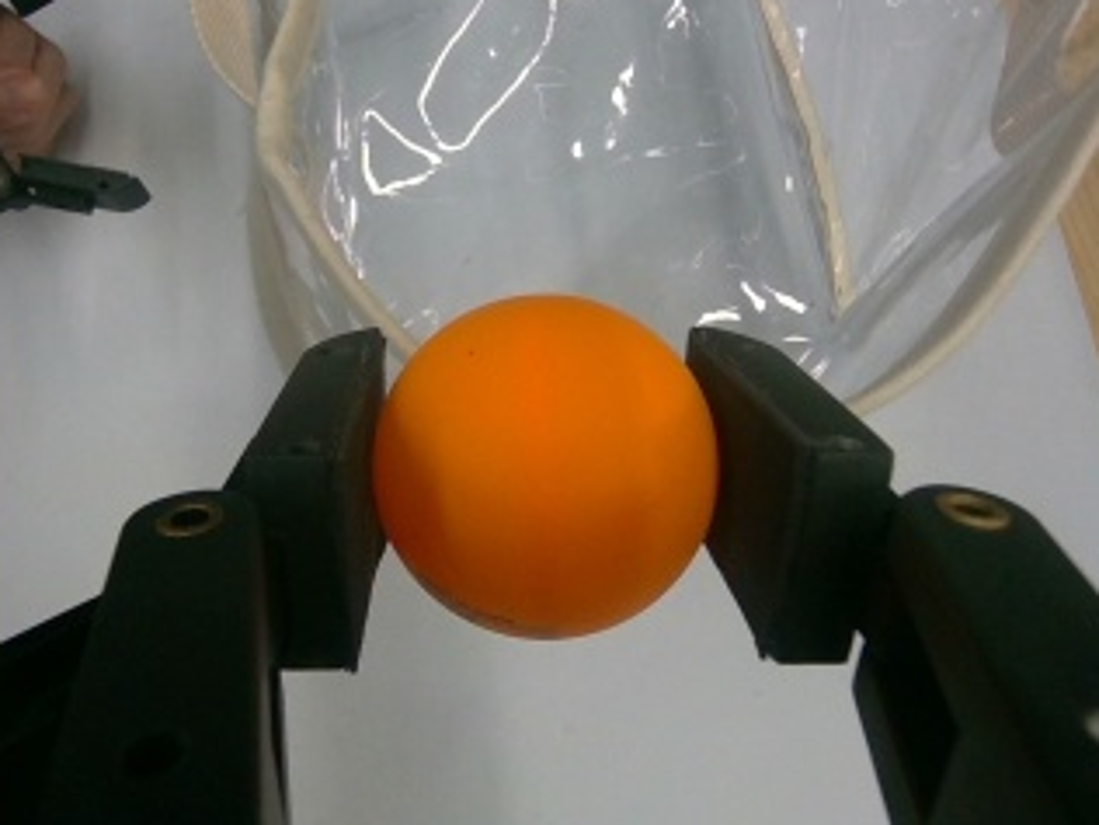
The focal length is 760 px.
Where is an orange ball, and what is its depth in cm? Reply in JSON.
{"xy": [547, 454], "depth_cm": 8.4}
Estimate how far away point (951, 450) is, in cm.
31.5
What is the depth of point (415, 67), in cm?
36.5
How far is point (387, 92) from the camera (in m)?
0.364
